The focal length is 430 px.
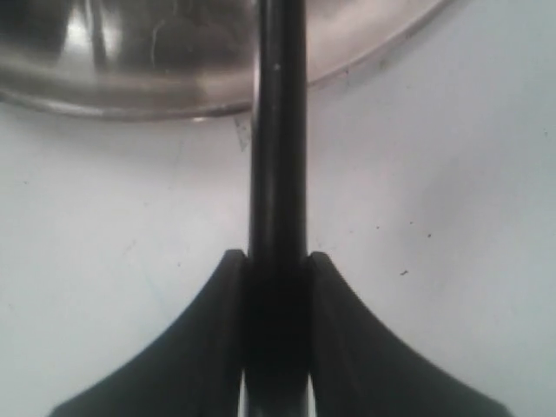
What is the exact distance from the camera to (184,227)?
0.157 m

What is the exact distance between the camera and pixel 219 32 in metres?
0.130

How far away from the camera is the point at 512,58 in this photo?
0.155 meters

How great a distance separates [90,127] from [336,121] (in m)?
0.084

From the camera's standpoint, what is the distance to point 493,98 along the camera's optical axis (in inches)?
6.21

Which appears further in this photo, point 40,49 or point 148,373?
point 40,49

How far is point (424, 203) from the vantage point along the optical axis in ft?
0.541

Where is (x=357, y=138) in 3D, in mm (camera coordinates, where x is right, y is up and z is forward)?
(29, 19, 156)

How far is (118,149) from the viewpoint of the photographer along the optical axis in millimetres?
148

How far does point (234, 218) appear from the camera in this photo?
0.520 ft

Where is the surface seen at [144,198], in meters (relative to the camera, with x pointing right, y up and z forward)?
(-0.047, -0.003, 0.153)

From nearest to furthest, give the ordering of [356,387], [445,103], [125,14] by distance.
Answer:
[356,387] → [125,14] → [445,103]

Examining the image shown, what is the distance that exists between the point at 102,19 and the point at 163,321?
108mm

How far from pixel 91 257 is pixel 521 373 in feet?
0.609

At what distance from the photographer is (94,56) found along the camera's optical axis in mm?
129

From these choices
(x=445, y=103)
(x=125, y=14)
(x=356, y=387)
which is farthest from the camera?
(x=445, y=103)

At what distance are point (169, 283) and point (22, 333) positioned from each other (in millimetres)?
57

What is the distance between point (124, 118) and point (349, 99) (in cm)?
7.6

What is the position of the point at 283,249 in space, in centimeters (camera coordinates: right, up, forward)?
(0.2, -1.5, 10.9)

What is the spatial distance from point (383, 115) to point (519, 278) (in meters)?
0.091

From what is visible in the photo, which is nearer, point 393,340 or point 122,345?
point 393,340

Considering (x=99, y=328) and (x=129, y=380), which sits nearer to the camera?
(x=129, y=380)

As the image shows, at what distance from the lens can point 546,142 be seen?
16.4 centimetres
